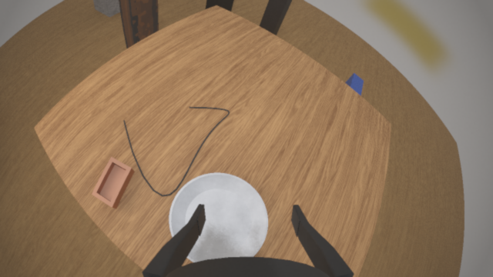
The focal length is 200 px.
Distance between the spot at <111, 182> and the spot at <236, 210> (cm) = 26.8
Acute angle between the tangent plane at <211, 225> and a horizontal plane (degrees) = 0
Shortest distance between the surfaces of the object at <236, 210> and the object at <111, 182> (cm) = 10.6
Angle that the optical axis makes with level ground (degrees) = 59
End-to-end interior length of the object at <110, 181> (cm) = 7.3
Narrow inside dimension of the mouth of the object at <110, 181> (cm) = 3.8
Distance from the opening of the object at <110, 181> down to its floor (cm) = 1.6
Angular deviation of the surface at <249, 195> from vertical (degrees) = 59
